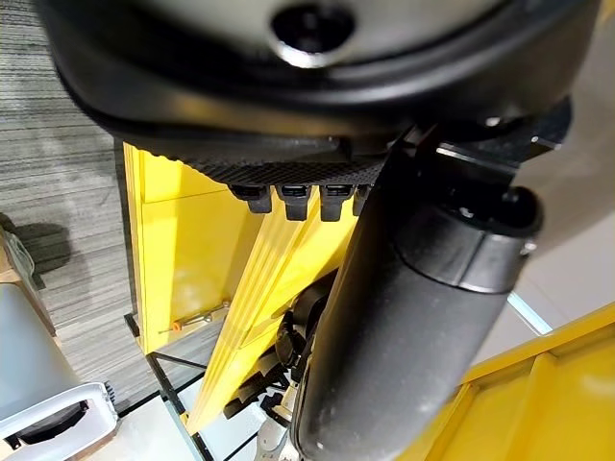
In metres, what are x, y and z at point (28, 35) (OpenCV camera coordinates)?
(-0.520, -0.370, 0.500)

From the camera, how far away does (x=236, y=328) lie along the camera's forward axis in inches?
18.85

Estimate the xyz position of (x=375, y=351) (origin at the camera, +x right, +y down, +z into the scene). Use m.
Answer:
(0.012, 0.025, 0.068)

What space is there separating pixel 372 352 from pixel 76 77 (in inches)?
3.04

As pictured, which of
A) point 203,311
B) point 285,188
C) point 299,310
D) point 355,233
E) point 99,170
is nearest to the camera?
point 355,233

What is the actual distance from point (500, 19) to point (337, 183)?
7.0 centimetres

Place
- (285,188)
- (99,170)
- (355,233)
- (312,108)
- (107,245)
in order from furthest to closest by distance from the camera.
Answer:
(107,245)
(99,170)
(285,188)
(355,233)
(312,108)

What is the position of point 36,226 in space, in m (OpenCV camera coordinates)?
(-0.733, -0.044, 0.746)

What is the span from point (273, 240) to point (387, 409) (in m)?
0.260

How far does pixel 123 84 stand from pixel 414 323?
0.221 feet

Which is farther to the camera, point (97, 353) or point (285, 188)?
point (97, 353)

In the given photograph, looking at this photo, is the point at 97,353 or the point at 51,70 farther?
the point at 97,353

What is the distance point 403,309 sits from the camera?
0.061 meters

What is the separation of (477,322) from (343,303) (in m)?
0.030

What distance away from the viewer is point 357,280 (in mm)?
68

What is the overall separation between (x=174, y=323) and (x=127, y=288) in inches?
9.01

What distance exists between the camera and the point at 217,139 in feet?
0.182

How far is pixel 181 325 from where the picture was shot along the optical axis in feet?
3.808

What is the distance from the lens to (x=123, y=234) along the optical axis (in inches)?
36.83

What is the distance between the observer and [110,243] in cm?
93.0

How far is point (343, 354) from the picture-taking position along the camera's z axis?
74 millimetres

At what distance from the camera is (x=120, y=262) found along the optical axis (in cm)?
101.5

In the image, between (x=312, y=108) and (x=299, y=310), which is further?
(x=299, y=310)
